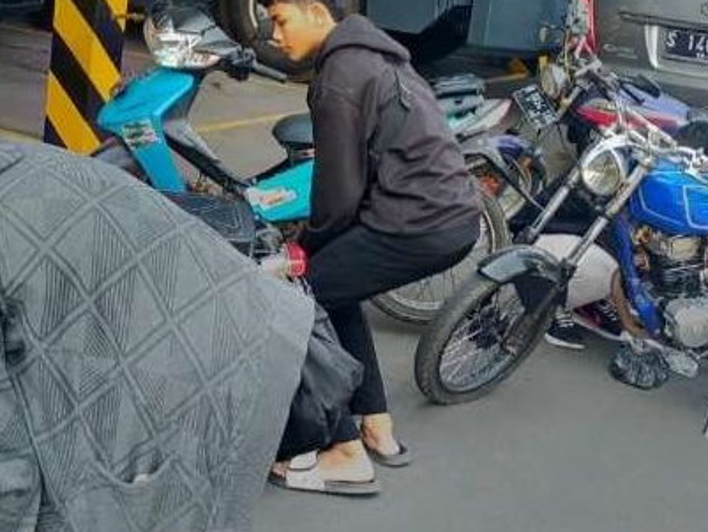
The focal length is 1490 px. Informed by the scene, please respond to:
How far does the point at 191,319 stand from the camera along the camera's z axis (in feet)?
6.17

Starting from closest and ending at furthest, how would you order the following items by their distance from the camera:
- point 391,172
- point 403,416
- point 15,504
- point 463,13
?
point 15,504 → point 391,172 → point 403,416 → point 463,13

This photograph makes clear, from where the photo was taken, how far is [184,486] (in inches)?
75.6

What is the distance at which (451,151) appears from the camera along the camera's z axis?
425 centimetres

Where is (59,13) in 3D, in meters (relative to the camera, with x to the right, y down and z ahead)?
(-1.36, -1.17, 6.82)

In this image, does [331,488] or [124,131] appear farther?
[124,131]

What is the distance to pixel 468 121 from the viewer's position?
6081mm

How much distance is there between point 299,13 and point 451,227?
2.42ft

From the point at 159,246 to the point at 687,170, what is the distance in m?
3.52

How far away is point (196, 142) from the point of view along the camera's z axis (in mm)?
5536

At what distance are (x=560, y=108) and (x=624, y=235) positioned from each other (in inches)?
39.5

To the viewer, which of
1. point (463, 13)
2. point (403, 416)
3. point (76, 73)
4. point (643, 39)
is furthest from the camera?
point (463, 13)

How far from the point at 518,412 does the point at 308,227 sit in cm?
129

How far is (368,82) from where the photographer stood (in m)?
4.06

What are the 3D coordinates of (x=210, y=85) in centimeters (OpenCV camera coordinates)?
(-100, -126, 1042)

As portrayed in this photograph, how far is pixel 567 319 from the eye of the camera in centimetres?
558

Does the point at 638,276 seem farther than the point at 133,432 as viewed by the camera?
Yes

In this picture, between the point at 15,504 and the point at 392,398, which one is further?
the point at 392,398

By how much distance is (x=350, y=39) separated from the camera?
4066mm

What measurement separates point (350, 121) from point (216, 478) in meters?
2.21

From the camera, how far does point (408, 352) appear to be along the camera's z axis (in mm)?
5701

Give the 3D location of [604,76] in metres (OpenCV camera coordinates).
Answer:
(1.01, -0.76, 6.06)

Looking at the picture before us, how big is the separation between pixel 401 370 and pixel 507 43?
532cm
